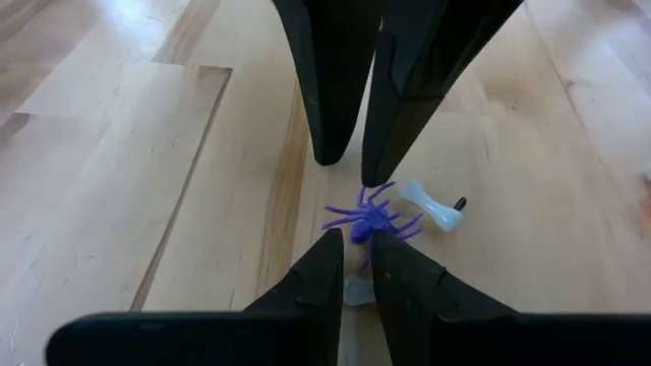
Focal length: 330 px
### So how far away from us is the purple spider in this picture in millimeters? Roughly is fine.
around 120 mm

### In the gripper's own coordinates, how far up or down is the purple spider from its approach axis in millimeters? Roughly is fine.
up by 3 mm

### Which way, and how far, should the hand shift sideways to be centered on the purple spider in millimeters? Roughly is fine.
right by 6 mm

